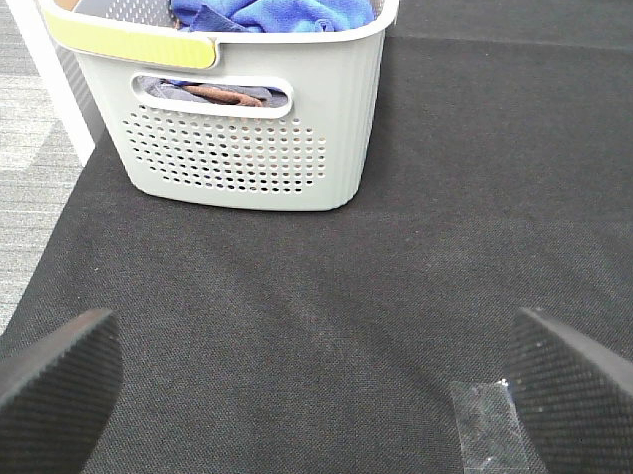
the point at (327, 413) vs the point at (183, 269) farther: the point at (183, 269)
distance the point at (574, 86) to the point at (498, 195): 23 cm
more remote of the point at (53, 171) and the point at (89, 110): the point at (53, 171)
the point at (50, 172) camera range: 162 cm
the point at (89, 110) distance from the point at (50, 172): 112 cm
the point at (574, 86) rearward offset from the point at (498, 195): 12 cm
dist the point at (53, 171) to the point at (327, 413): 156 cm
